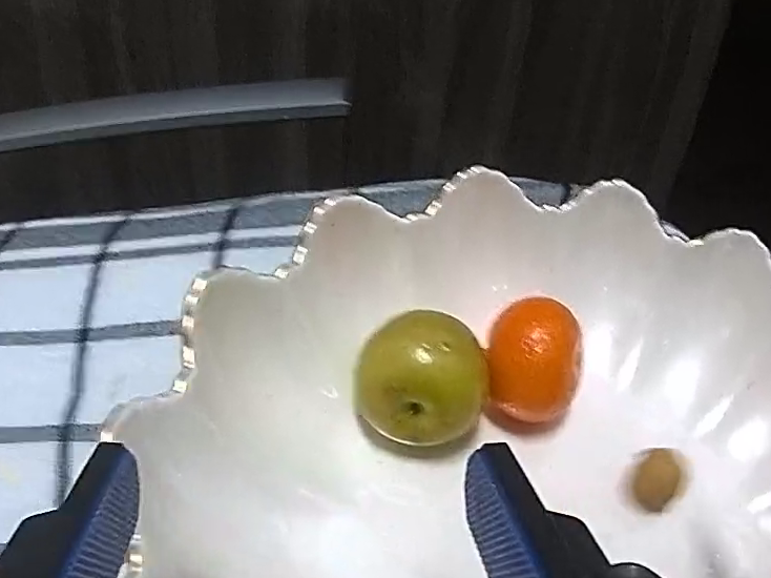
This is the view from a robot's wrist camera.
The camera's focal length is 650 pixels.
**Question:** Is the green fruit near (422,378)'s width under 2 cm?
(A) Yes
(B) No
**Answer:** B

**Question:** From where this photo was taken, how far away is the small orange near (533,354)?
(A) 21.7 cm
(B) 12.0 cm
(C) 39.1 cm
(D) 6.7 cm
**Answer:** A

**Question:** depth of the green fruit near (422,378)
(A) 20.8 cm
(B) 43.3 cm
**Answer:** A

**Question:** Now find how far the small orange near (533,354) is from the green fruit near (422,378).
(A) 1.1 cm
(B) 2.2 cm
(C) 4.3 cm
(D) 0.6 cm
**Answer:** C

